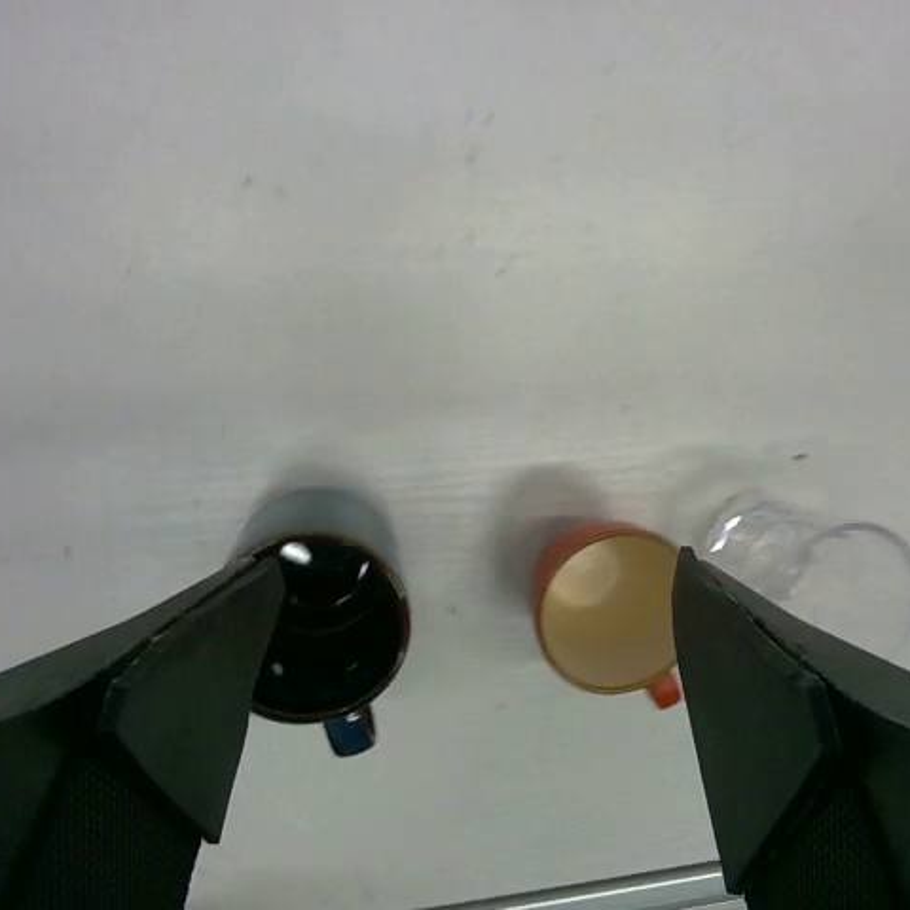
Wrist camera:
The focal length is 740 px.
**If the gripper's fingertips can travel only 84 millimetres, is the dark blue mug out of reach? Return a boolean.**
True

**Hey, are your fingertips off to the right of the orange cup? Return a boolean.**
False

